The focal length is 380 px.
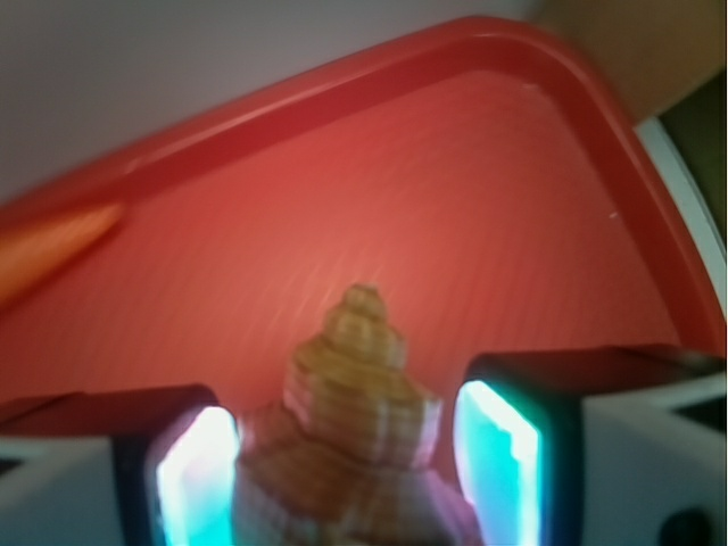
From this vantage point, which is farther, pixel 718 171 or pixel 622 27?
pixel 718 171

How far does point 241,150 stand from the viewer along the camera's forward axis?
159 mm

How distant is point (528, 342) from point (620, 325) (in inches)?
1.81

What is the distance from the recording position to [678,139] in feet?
0.574

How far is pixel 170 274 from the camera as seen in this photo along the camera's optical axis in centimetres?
15.2

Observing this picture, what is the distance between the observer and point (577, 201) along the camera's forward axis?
167mm

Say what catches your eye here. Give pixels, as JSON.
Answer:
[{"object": "shell", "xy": [347, 445]}]

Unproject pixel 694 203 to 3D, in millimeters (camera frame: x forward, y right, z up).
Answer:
(175, 179, 39)

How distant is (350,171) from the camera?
162 millimetres

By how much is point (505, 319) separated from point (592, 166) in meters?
0.083

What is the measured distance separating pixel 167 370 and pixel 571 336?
6.71 inches

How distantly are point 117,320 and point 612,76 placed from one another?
230mm

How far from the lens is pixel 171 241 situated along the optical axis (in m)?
0.154

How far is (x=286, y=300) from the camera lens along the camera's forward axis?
6.05 inches

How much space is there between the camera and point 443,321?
157mm

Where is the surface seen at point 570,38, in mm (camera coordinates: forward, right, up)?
(153, 98, 105)
